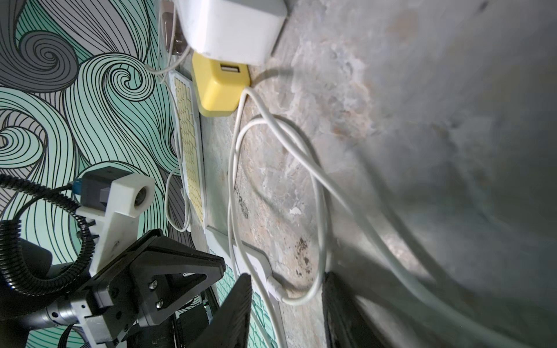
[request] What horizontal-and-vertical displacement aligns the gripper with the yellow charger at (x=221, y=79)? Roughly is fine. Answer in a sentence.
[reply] Along its own axes, the gripper should go toward the yellow charger at (x=221, y=79) by 4 cm to the left and 8 cm up.
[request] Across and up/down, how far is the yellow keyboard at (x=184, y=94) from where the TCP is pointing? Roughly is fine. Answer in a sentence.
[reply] In the plane at right angles to the fingers, the tool must move to align with the yellow keyboard at (x=184, y=94) by 15 cm to the left and 6 cm up.
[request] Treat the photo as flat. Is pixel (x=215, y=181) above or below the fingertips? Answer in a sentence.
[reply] Pixel (x=215, y=181) appears above the fingertips in the photo.
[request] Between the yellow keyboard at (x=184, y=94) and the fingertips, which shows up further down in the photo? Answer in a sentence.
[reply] The fingertips are further down in the photo.
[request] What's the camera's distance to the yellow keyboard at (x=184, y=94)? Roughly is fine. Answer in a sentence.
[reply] The range from the camera to the yellow keyboard at (x=184, y=94) is 28 cm.
